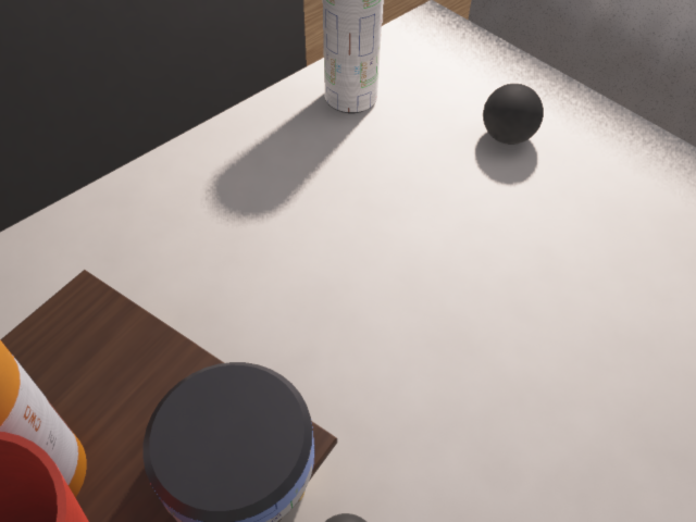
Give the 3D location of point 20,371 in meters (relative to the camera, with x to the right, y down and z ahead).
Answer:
(-0.142, 0.048, 0.288)

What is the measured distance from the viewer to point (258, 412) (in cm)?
33.9

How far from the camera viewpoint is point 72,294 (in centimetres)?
42.5

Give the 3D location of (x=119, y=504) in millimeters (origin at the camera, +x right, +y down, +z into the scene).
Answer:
(-119, 126, 345)

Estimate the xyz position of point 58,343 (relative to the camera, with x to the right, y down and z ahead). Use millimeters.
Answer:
(-176, 50, 403)

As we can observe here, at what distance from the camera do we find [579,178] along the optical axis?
1.963 ft

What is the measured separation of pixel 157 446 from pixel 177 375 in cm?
6.7

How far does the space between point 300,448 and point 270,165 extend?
33.3 centimetres

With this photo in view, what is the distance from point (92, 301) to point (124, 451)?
10.6cm

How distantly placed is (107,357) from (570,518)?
0.997 ft

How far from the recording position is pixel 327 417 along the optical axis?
45.4cm

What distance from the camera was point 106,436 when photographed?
1.205ft

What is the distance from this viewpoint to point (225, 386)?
34.8cm

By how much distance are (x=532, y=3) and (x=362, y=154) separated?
0.348 m

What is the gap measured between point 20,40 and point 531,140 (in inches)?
21.93

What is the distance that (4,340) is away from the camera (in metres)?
0.404

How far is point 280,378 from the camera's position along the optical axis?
35.2 centimetres

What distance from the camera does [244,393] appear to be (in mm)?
346
